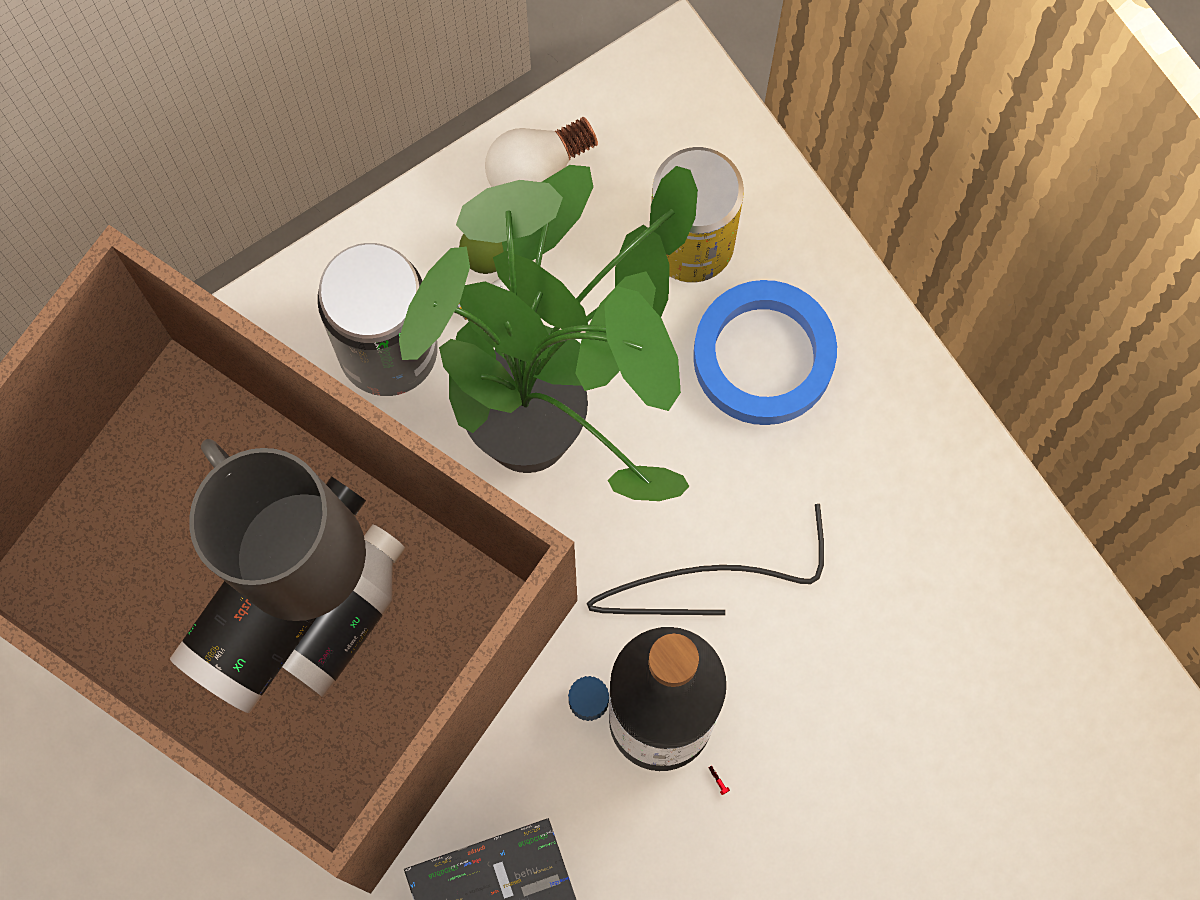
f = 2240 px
Prompt: What is the direct line distance between the bottle near <665, 697> and the mug near <274, 531>, in m? A rough figure will do.
Response: ~0.3 m

Prompt: What's the distance to the mug near <274, 531> from the camera position, in m? A rough figure will do.
Response: ~1.5 m

Prompt: When you look at this picture and think about how far things are from the camera, which would you say is nearer, point <82, 436> or point <29, 651>?
Response: point <29, 651>

Prompt: Guess how far the can near <712, 213> is from the lens. Give it in m. A rough figure will do.
Response: ~1.6 m

Prompt: Need the farther of the bottle near <665, 697> and point <601, 752> from the camera.
Response: point <601, 752>

Prompt: What is the depth value of point <522, 831>, in m? A rough figure will do.
Response: ~1.5 m

